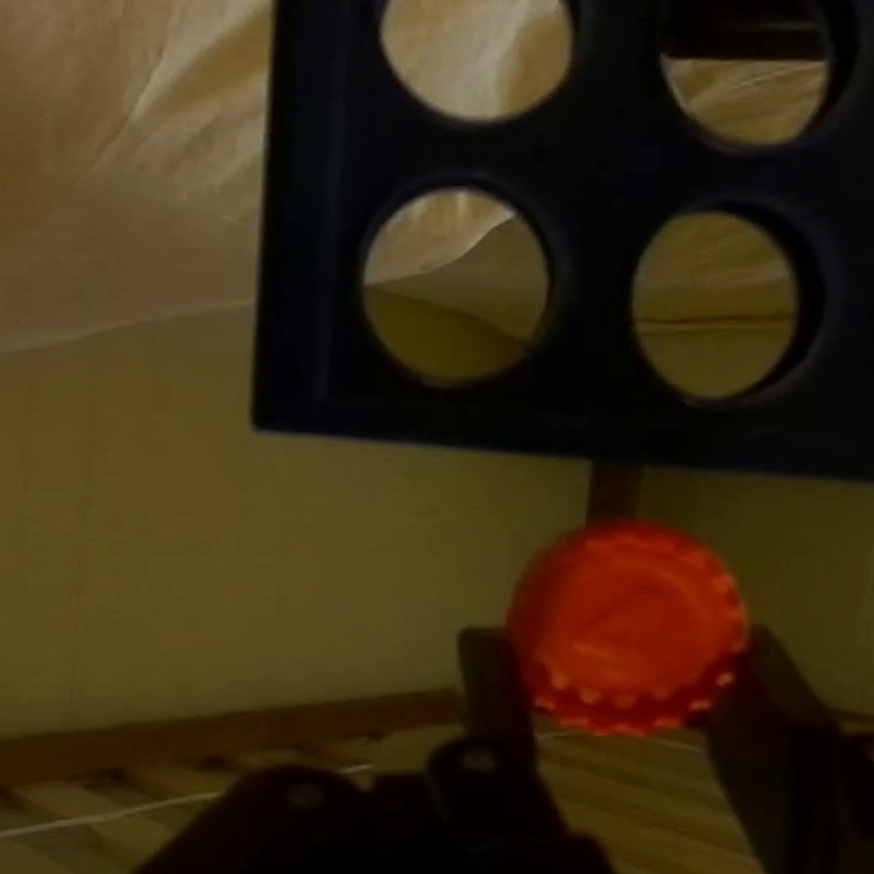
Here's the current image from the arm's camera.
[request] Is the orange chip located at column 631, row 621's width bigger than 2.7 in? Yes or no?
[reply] No.
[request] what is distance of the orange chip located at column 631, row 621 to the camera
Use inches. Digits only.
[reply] 6.3
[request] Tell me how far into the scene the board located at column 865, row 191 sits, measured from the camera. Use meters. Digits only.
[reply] 0.146
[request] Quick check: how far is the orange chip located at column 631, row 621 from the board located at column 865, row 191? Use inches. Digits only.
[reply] 2.4
